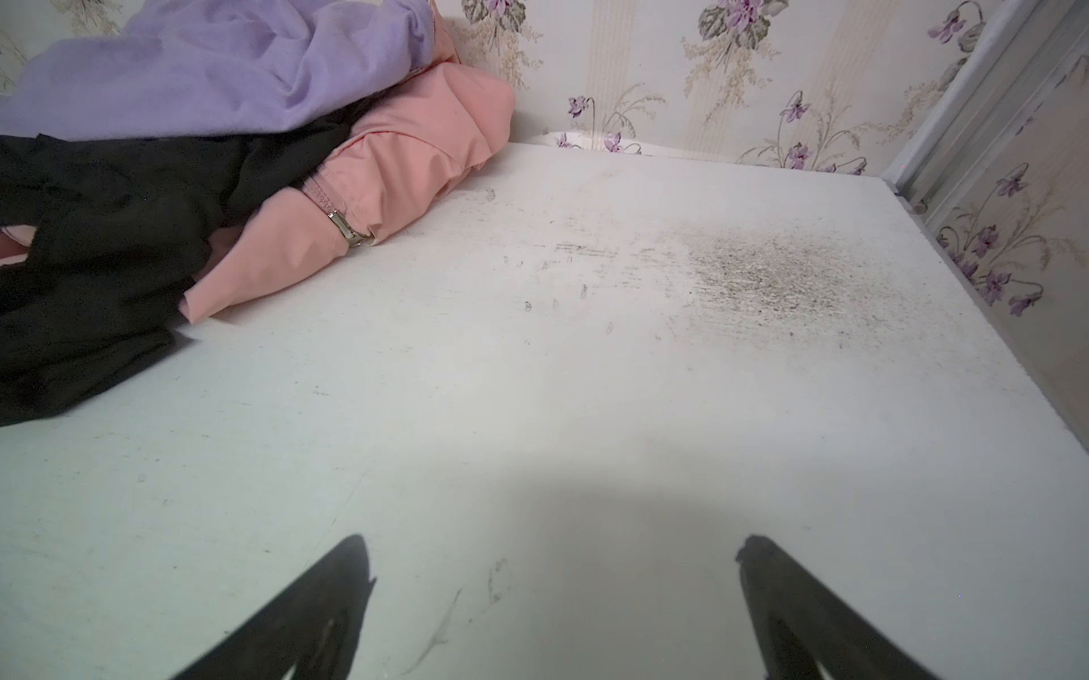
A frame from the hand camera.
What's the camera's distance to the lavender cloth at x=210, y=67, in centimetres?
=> It's roughly 23.9 centimetres from the lens.
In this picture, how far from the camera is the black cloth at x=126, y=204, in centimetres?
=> 20.2 centimetres.
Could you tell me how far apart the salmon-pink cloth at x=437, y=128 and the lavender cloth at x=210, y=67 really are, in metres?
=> About 0.137 metres apart.
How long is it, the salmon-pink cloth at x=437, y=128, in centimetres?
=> 26.4 centimetres, roughly.
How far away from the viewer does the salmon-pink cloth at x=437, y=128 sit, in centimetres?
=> 28.1 centimetres or so.
